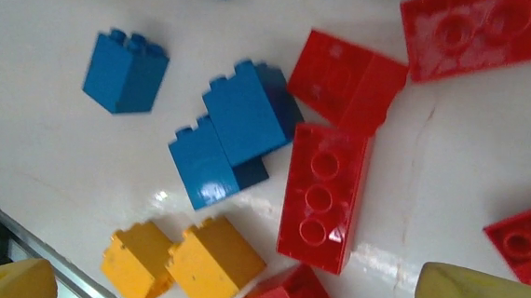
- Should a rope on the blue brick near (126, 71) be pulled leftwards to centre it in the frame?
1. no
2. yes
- 1
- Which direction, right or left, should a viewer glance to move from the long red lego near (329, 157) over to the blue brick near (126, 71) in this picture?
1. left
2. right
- 1
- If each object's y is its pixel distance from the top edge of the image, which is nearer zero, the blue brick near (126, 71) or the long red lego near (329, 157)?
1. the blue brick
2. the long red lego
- 1
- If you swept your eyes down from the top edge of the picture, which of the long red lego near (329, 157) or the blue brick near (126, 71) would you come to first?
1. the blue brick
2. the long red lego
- 1
